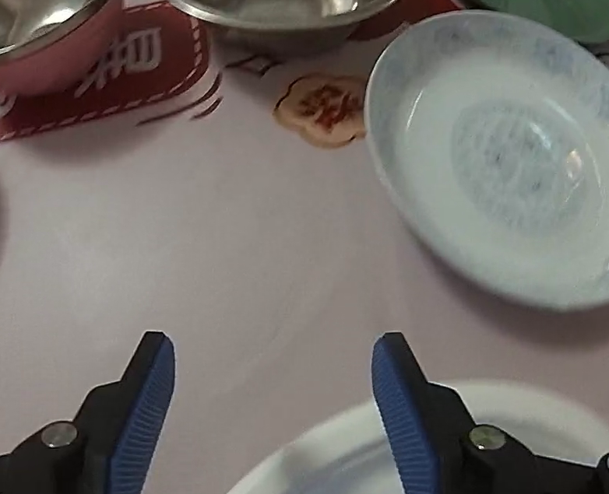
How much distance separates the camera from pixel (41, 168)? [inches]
~9 in
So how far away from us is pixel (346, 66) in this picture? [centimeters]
~26 cm
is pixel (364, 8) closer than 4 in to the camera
no
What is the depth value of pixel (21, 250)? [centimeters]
~21 cm
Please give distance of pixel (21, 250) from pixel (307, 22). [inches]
~7 in
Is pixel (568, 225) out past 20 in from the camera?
no
